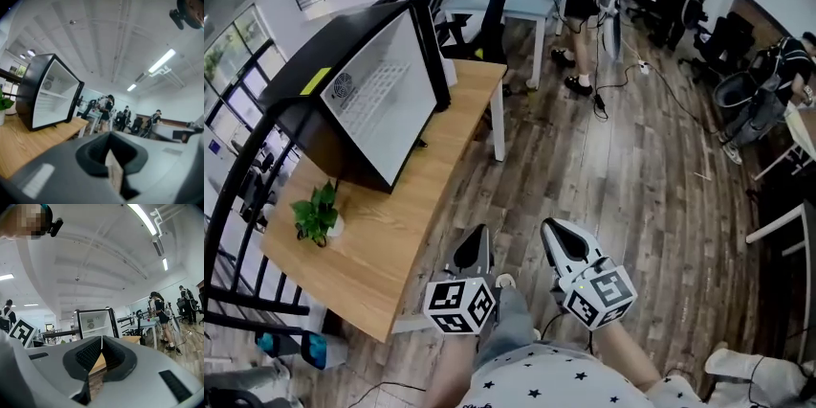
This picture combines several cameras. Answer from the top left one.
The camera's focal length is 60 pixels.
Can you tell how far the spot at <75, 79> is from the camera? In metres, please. 0.53 meters
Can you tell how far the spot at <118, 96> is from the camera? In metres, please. 4.99 meters
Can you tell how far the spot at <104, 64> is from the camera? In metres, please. 3.41 meters
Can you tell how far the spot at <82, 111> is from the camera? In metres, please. 1.69 meters
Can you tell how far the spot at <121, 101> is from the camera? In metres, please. 4.92 meters
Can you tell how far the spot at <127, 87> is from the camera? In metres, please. 4.88 meters
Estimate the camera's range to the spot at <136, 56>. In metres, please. 1.92 meters
